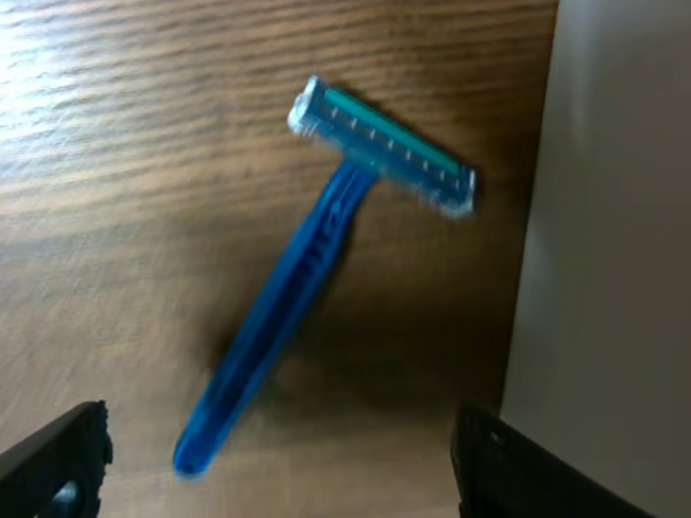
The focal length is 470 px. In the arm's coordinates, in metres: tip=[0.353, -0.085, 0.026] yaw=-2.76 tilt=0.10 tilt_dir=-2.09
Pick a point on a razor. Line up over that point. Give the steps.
Razor: at (387, 152)
Going straight down, the gripper lands at: (271, 336)
Offset right in the image ~ 0.027 m
Offset up in the image ~ 0.048 m
Image right, in the arm's axes = (cos(yaw), sin(yaw)) = (cos(-2.76), sin(-2.76)) = (-0.928, -0.372)
Image up, in the arm's axes = (-sin(yaw), cos(yaw)) = (0.372, -0.928)
Move = offset right * image right + offset up * image up = 0.027 * (-0.928, -0.372) + 0.048 * (0.372, -0.928) = (-0.007, -0.055) m
Goal = tip + move = (0.353, -0.085) + (-0.007, -0.055) = (0.346, -0.140) m
Length of the move = sqrt((-0.007)**2 + (-0.055)**2) = 0.055 m
Lined up already (within 0.02 m)? 0.055 >= 0.02, so no
